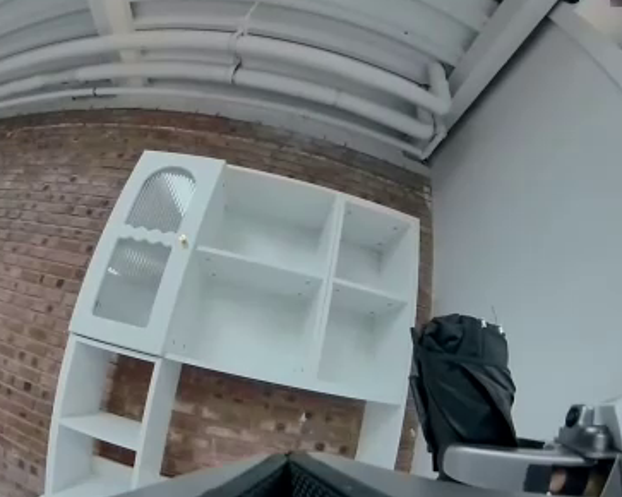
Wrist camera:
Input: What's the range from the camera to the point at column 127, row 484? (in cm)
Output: 46.6 cm
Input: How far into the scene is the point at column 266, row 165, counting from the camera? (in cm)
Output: 132.0 cm
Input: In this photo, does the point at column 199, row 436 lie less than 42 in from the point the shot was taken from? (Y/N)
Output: Y
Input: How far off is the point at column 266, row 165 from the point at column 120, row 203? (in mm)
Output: 755 mm
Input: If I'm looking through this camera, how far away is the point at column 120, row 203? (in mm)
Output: 715 mm
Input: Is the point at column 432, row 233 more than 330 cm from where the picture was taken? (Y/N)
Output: N
